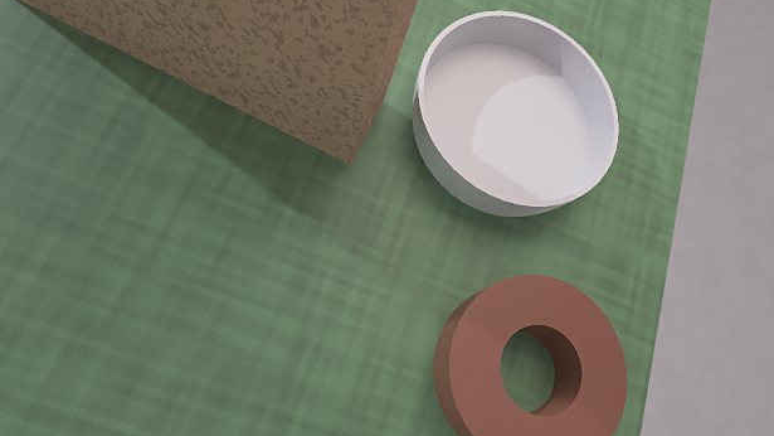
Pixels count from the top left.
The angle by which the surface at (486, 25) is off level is 86 deg.
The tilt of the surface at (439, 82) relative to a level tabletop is 0 deg.
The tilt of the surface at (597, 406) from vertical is 90 deg.
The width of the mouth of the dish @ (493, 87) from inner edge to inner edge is 8 cm.
